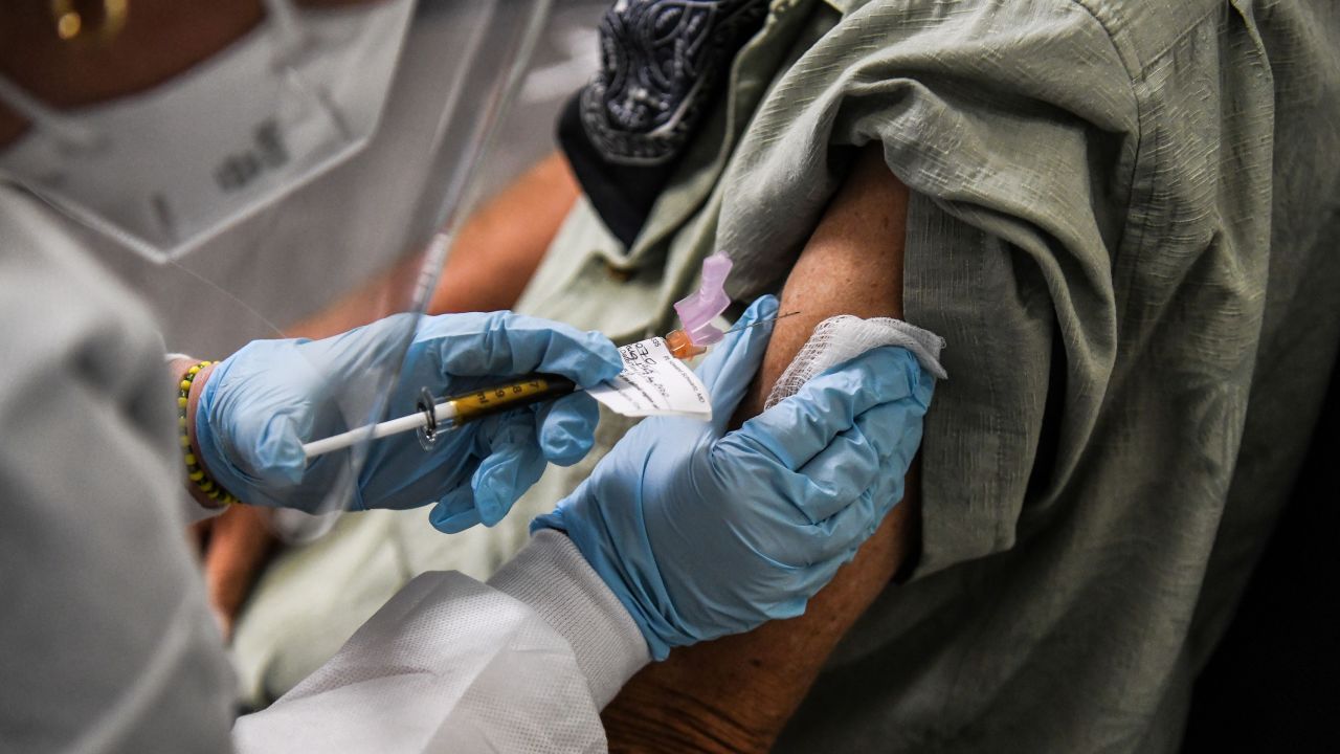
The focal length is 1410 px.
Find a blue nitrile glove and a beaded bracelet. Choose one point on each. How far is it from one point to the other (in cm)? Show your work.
Blue nitrile glove: pixel (397, 464), depth ≈ 48.9 cm
Beaded bracelet: pixel (185, 443), depth ≈ 45.9 cm
Difference across the image ≈ 6.4 cm
Depth difference = 48.9 - 45.9 = 3.0 cm
Total distance = √(difference across the image² + depth difference²) = √(6.4² + 3.0²) = 7.1 cm
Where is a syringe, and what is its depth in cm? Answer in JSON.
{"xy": [488, 400], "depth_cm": 45.5}
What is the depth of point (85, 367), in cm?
29.7
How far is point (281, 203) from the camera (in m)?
0.301
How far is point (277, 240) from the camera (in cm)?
30.5
